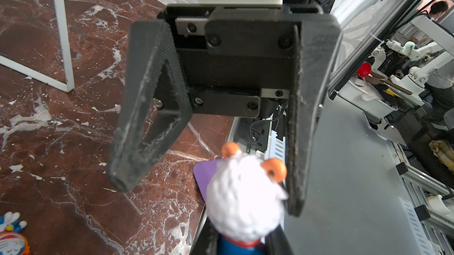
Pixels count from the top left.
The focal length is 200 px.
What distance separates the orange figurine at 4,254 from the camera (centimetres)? 17.3
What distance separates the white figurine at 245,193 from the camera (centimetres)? 6.8
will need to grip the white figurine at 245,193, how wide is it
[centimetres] 2.9
